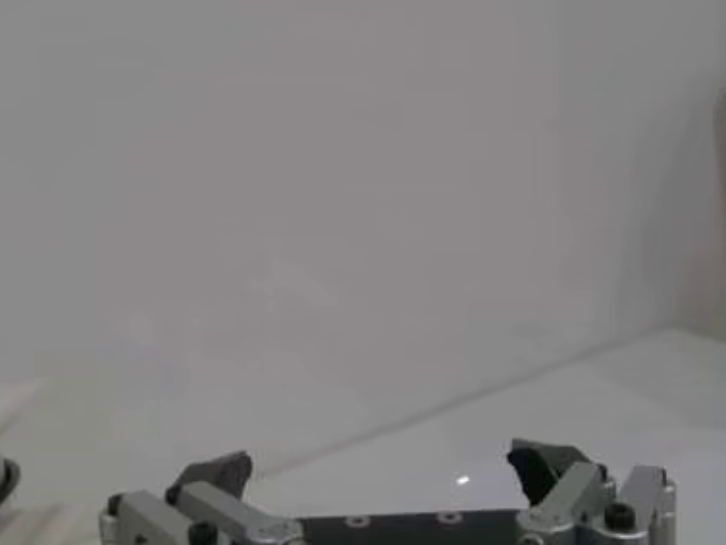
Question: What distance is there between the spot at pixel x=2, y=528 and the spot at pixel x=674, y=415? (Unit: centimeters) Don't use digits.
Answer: forty-three centimetres

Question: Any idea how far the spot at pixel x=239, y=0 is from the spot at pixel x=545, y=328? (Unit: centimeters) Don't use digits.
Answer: forty centimetres

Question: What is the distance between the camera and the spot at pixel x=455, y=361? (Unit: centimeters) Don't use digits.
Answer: sixty-one centimetres

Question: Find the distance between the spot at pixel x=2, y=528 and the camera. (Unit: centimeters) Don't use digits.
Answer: twenty-seven centimetres

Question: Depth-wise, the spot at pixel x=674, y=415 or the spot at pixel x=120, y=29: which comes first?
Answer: the spot at pixel x=674, y=415

